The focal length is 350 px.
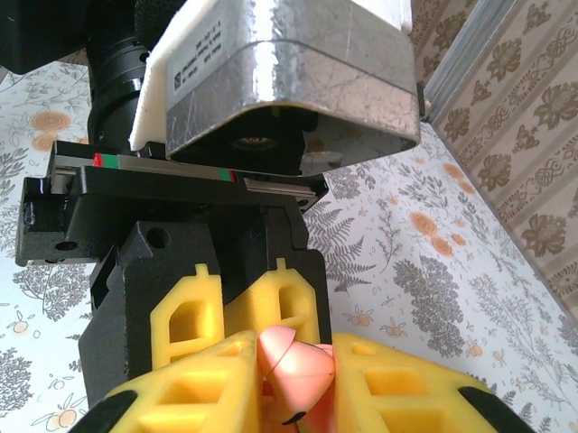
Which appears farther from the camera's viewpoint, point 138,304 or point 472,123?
point 472,123

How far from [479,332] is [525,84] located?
431 mm

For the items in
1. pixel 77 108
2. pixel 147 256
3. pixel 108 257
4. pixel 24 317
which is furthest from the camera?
pixel 77 108

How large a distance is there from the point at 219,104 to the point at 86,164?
0.185 feet

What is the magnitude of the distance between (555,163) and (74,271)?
0.64 m

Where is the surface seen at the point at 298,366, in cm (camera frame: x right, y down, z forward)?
(0.2, 3.5, 8.1)

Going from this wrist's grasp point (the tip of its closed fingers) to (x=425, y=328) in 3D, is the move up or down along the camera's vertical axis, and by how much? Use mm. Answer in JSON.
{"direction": "down", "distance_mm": 86}

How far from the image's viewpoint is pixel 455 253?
0.48 meters

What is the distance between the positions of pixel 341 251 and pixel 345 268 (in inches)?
0.94

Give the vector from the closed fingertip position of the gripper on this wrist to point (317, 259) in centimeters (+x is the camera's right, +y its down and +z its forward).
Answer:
(0.8, -2.1, 2.9)

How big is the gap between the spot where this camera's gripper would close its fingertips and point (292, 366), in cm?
1.2

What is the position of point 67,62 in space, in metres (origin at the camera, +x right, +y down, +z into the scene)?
(-0.326, -0.223, 0.507)

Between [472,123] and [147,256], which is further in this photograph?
[472,123]

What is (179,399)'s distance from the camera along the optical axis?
0.07 m

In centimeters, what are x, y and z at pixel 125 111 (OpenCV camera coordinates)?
(-5.9, -3.7, 12.5)

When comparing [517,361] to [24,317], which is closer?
[24,317]

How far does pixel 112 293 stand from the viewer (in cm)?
8.9

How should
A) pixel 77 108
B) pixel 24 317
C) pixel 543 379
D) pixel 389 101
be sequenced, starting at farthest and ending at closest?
pixel 77 108 > pixel 543 379 > pixel 24 317 > pixel 389 101

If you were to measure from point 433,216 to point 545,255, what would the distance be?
0.19 m

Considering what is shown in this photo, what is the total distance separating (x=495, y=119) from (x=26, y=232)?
71.1cm

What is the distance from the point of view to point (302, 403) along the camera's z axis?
8.1cm

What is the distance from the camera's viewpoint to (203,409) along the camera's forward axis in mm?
59

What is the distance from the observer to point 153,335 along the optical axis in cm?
8.3

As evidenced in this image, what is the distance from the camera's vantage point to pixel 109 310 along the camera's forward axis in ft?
0.30

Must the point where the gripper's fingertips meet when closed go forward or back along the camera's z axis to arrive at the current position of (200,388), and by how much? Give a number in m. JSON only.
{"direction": "back", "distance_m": 0.021}

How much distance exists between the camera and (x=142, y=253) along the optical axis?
0.295ft

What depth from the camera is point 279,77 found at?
49 mm
